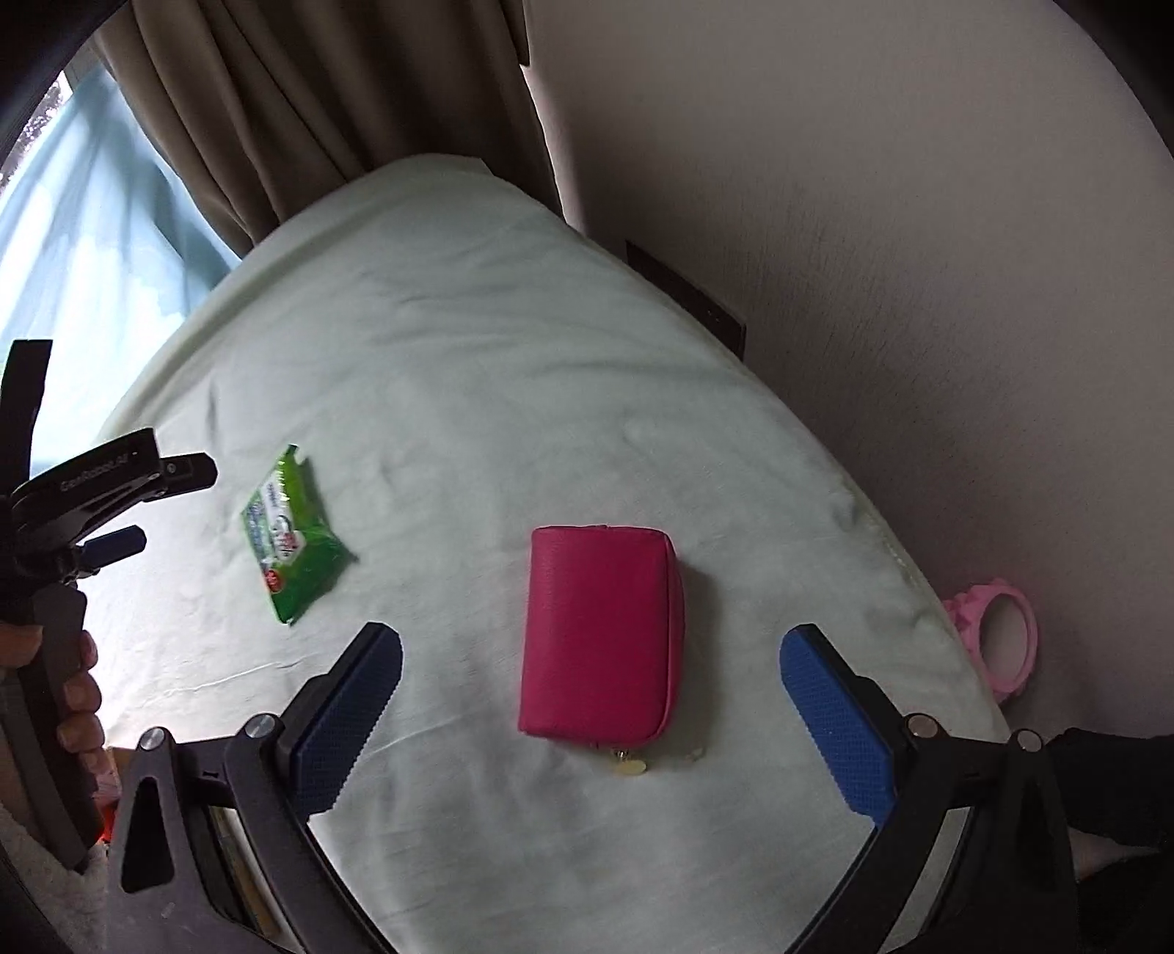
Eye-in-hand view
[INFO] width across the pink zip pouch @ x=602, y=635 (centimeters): 6.2
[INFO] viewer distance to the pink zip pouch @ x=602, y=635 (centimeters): 16.4
